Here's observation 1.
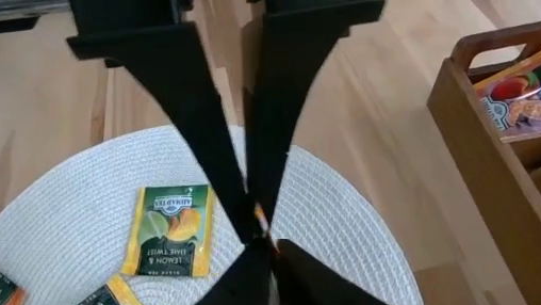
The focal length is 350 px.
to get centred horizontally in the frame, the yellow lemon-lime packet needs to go right.
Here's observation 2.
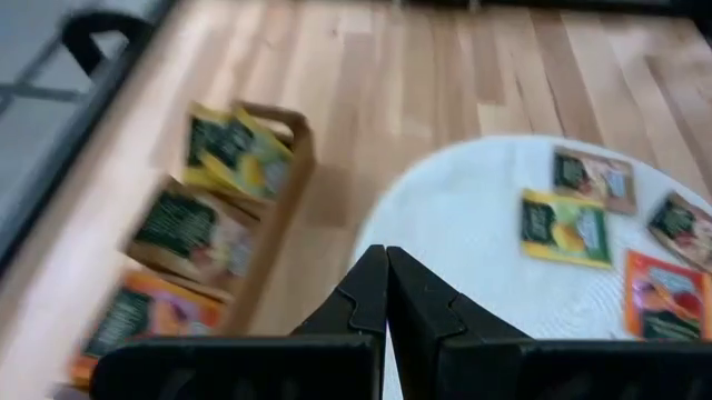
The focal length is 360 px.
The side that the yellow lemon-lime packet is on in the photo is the left.
